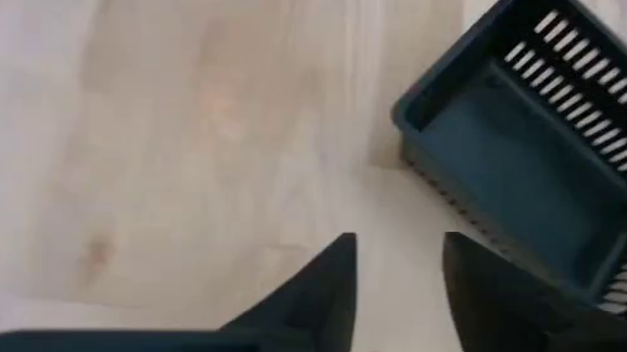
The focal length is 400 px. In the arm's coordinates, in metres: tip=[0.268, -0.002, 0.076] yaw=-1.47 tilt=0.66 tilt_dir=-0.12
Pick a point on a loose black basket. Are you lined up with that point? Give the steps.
Loose black basket: pixel (571, 190)
Spot straight below the gripper: (353, 269)
Offset right in the image ~ 0.123 m
Offset up in the image ~ 0.046 m
Image right, in the arm's axes = (cos(yaw), sin(yaw)) = (cos(-1.47), sin(-1.47)) = (0.101, -0.995)
Image up, in the arm's axes = (-sin(yaw), cos(yaw)) = (0.995, 0.101)
Move = offset right * image right + offset up * image up = 0.123 * (0.101, -0.995) + 0.046 * (0.995, 0.101) = (0.058, -0.118) m
Target = tip + move = (0.268, -0.002) + (0.058, -0.118) = (0.326, -0.120) m
Distance to move = sqrt(0.058**2 + (-0.118)**2) = 0.131 m
Lined up (within 0.02 m)? 0.131 >= 0.02, so no
